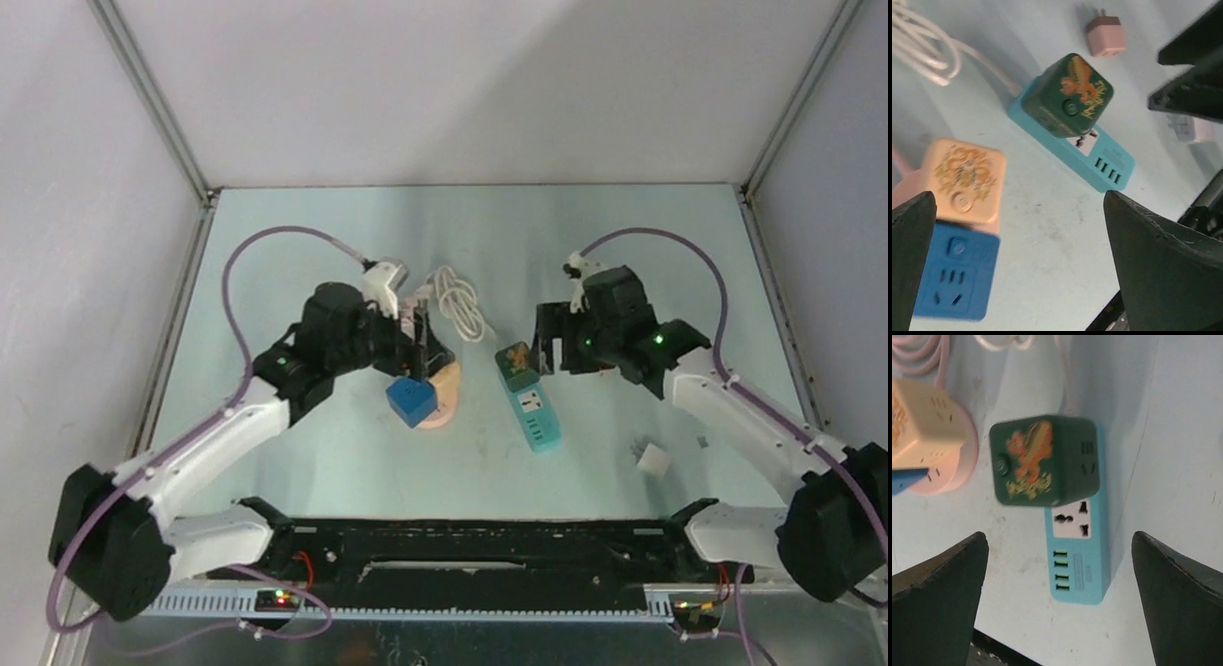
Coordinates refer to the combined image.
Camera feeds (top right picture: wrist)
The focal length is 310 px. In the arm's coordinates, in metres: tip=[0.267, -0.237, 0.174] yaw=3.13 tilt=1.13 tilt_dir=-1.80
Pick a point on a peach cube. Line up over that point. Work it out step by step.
Peach cube: at (965, 179)
Going straight down, the gripper lands at: (976, 203)
Error right in the picture ≈ -0.008 m
Error up in the picture ≈ 0.018 m
Picture right, in the arm's axes = (cos(yaw), sin(yaw)) = (cos(3.13), sin(3.13)) = (-1.000, 0.012)
Picture up, in the arm's axes = (-sin(yaw), cos(yaw)) = (-0.012, -1.000)
Move = error right × picture right + error up × picture up = -0.008 × (-1.000, 0.012) + 0.018 × (-0.012, -1.000) = (0.008, -0.018) m
Goal = tip + move = (0.267, -0.237) + (0.008, -0.018) = (0.275, -0.255) m
Length of the move = √(0.008² + (-0.018)²) = 0.01970 m
Already lined up (within 0.02 m)? 0.01970 < 0.02, so yes
